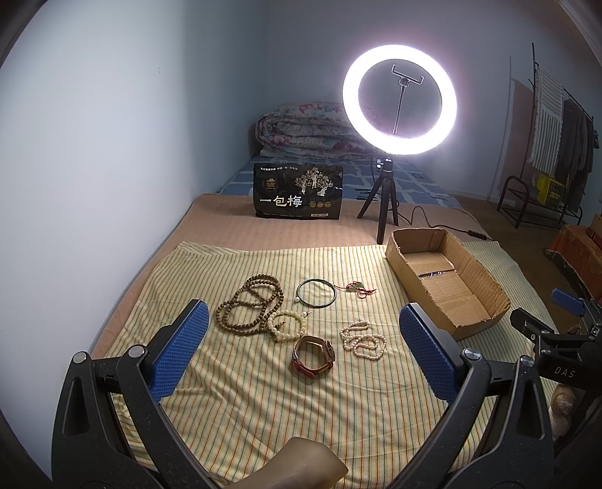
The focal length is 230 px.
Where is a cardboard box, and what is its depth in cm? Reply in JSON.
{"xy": [440, 275], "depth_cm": 42.6}
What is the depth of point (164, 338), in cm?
7.0
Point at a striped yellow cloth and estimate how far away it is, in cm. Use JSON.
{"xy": [239, 401], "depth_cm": 23.3}
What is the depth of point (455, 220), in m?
0.657
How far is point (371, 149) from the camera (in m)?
1.217
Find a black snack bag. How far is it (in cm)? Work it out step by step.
Position in the image: (293, 190)
Opposite edges: (253, 189), (342, 192)
Size in pixels = sqrt((342 - 253)^2 + (192 - 189)^2) = 89 px
True size: about 23.1 cm
Depth = focal length * true size / size in pixels = 230 * 23.1 / 89 = 59.7 cm
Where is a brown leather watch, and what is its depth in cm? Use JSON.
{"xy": [327, 347], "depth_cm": 29.2}
